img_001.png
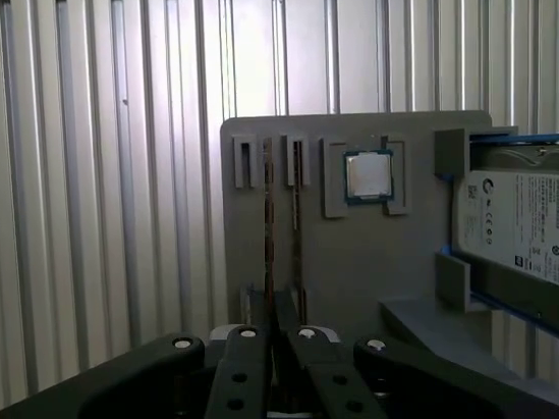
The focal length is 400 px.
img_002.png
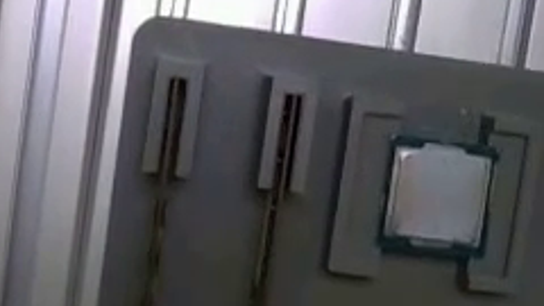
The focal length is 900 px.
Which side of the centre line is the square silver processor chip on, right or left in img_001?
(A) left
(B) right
B
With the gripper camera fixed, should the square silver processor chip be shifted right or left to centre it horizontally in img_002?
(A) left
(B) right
A
